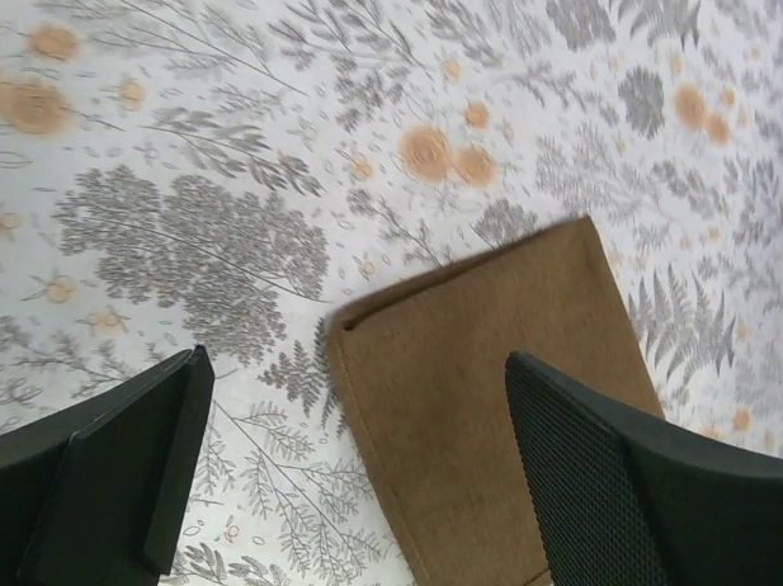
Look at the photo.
Query: In a per-half count of items, which half's total, right or left, does the floral table cover at x=168, y=157 not add to?
Result: right
Query: Laying a cloth over one half of the frame, right or left, which half leaves the part of the floral table cover at x=168, y=157 uncovered?
Result: right
